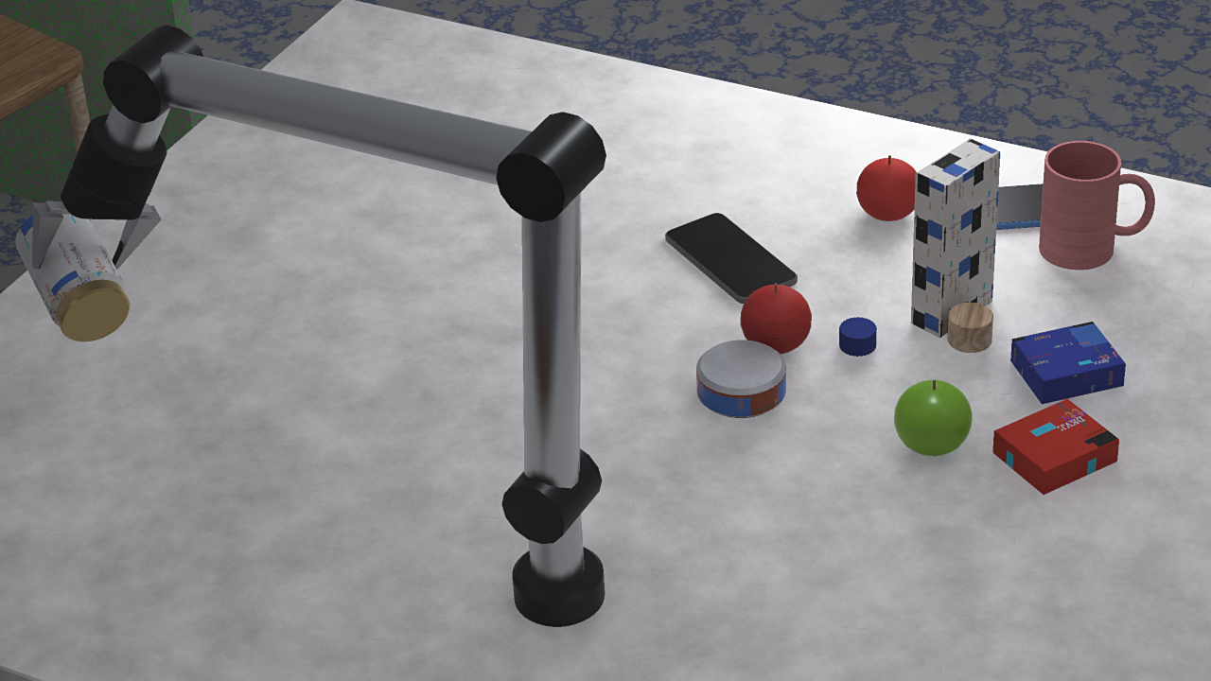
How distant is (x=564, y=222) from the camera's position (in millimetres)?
2005

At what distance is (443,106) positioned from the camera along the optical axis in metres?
2.950

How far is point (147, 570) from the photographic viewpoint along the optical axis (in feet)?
7.631

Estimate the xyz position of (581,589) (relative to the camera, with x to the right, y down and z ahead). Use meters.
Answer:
(-0.021, 0.212, 2.228)

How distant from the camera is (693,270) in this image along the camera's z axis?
266.7 centimetres

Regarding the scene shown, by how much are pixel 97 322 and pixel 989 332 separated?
0.847 meters

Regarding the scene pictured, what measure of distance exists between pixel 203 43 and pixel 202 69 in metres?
2.577

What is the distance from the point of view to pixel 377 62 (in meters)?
3.035

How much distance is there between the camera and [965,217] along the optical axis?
8.193 ft

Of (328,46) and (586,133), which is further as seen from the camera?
(328,46)

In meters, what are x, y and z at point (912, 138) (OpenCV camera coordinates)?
(0.335, -0.220, 2.852)

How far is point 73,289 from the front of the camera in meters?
2.297

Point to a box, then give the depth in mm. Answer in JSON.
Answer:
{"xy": [1055, 446], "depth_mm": 2368}

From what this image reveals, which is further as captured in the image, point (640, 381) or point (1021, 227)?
point (1021, 227)

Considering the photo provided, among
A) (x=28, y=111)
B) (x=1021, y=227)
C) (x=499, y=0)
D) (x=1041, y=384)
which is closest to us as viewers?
(x=1041, y=384)

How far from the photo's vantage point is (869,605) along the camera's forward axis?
2.248 metres

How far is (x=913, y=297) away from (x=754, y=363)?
18.9 cm

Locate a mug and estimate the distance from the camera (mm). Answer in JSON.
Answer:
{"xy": [1085, 204], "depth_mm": 2591}

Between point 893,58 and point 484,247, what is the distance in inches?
78.10
